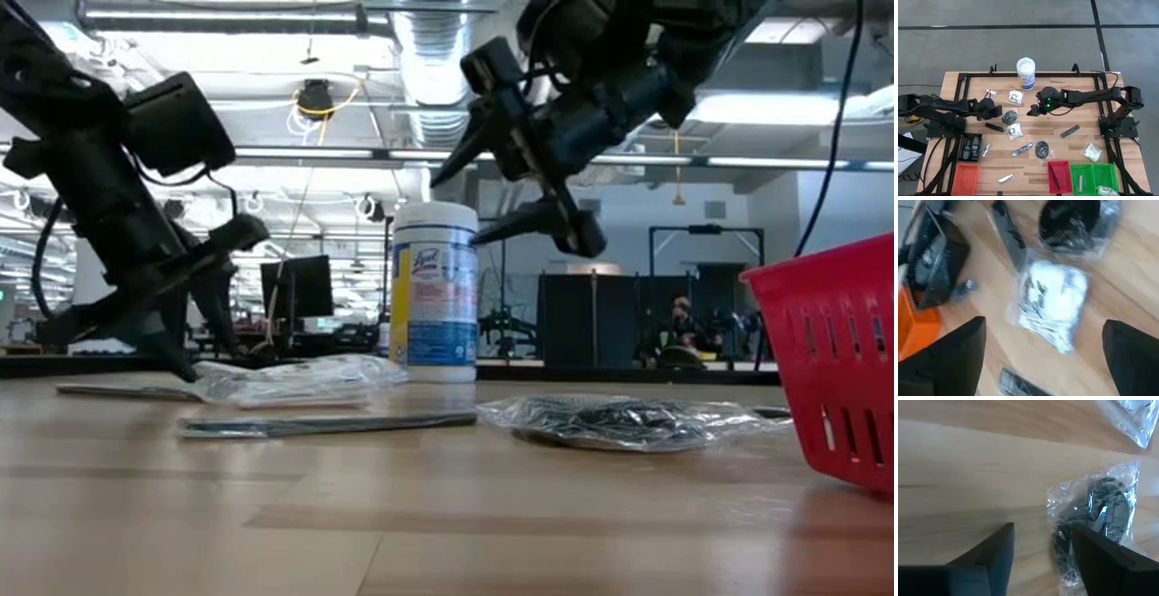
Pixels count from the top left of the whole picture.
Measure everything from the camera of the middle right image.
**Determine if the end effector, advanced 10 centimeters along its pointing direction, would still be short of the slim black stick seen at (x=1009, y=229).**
Yes

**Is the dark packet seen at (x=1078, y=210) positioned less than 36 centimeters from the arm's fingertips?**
Yes

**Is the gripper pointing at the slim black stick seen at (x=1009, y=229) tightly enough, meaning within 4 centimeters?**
Yes

